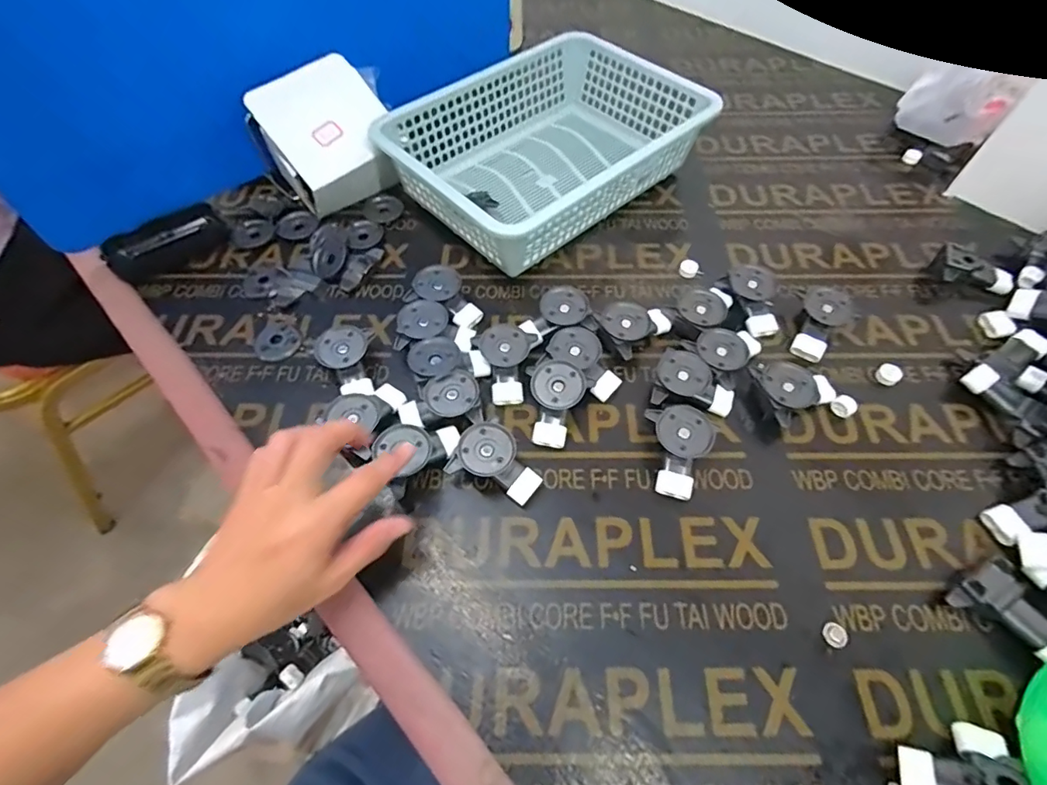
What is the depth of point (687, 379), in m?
0.40
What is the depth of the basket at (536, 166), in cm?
54.2
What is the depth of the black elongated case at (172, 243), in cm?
51.2
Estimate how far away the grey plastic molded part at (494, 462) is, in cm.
37.9
